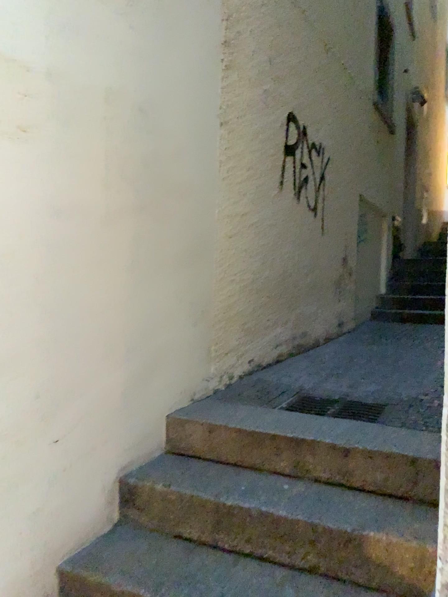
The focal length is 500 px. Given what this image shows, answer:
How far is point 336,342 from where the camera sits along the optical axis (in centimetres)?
470

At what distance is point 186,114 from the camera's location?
2457 millimetres

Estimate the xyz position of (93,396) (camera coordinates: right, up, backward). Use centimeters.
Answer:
(-50, -41, -193)

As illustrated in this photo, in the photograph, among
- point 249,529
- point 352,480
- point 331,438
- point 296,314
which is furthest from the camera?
point 296,314

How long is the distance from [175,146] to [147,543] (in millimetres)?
1724

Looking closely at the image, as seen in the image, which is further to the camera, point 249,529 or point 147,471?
point 147,471

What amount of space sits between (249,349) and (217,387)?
1.48ft

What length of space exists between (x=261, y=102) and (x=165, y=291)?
1.57 metres

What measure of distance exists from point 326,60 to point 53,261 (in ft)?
11.8

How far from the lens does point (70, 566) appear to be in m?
1.75

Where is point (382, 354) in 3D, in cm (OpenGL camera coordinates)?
(130, -51, -405)

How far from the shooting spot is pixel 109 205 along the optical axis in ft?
6.48

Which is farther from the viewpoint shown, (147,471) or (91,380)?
(147,471)

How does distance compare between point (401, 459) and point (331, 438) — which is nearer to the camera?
point (401, 459)

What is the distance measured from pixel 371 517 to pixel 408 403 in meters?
1.01

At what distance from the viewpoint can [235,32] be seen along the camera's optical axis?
113 inches

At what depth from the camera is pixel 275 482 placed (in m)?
2.00

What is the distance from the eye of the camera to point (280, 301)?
3602 millimetres

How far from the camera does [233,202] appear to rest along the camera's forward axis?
2930 millimetres

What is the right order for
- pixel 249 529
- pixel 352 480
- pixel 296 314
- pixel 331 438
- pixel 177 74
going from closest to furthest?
1. pixel 249 529
2. pixel 352 480
3. pixel 331 438
4. pixel 177 74
5. pixel 296 314

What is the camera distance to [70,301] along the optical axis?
1805 millimetres

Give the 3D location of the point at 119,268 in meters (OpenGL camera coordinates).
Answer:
(-0.43, 0.10, -2.05)

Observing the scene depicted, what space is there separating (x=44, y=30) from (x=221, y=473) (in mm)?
1804
